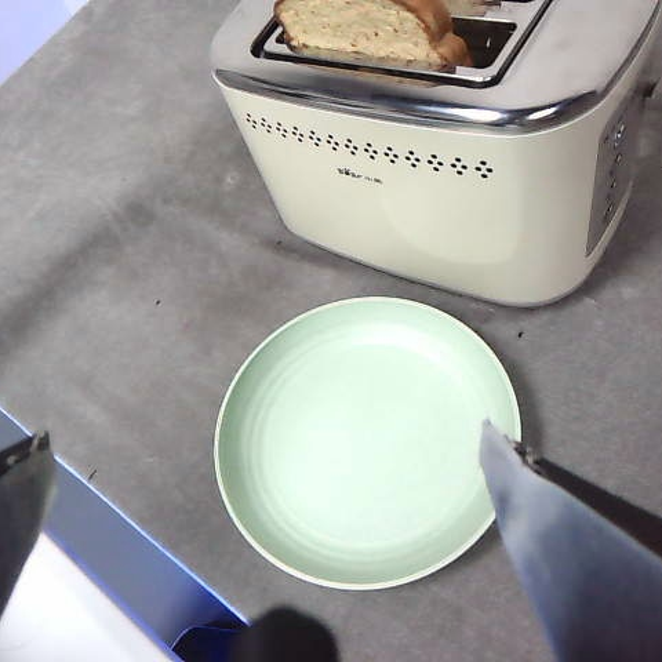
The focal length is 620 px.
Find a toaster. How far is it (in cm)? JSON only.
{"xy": [479, 179], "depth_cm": 33.2}
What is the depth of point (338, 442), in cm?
42.6
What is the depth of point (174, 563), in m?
0.436
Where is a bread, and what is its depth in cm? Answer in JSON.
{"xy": [393, 33], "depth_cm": 32.5}
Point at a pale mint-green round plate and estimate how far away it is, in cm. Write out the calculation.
Location: (350, 479)
Endpoints: (318, 582), (410, 301)
Span in the image = √((410 - 318)² + (582 - 301)²) = 296 px
Physical span ≈ 19.8 cm
Depth = focal length · physical span / span in the image = 620 · 19.8 / 296 = 41.5 cm
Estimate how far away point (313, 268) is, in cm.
51.6
